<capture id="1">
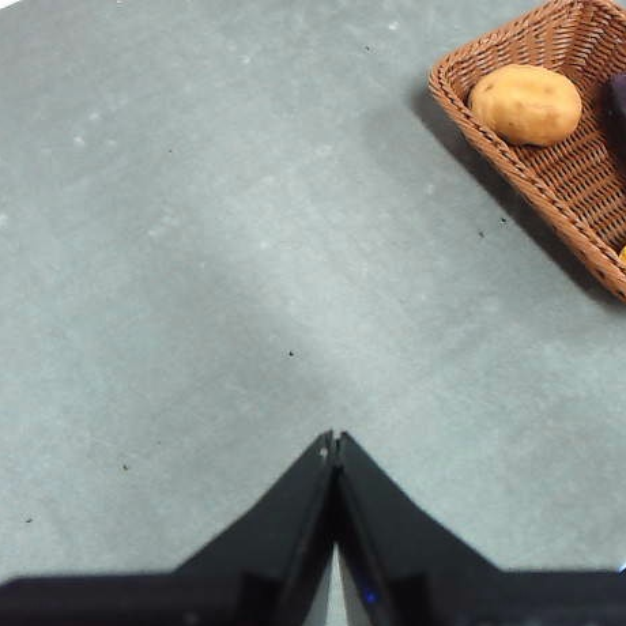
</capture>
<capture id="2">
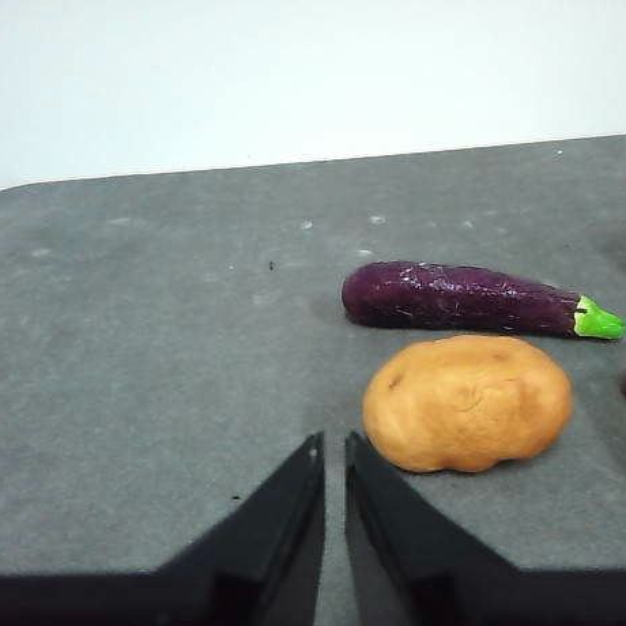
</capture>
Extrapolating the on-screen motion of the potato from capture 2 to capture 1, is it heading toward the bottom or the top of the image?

the top

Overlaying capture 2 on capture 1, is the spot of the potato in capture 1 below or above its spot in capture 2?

above

